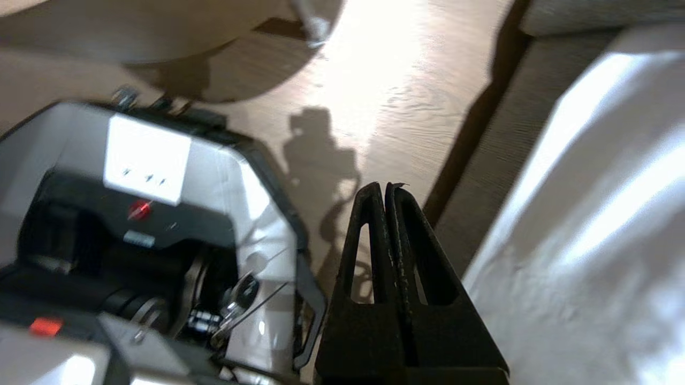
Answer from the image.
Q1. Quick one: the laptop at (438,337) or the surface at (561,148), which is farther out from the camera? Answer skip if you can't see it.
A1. skip

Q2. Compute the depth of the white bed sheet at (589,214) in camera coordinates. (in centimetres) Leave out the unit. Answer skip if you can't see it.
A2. 31.4

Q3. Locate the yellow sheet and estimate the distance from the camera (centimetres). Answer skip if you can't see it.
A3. skip

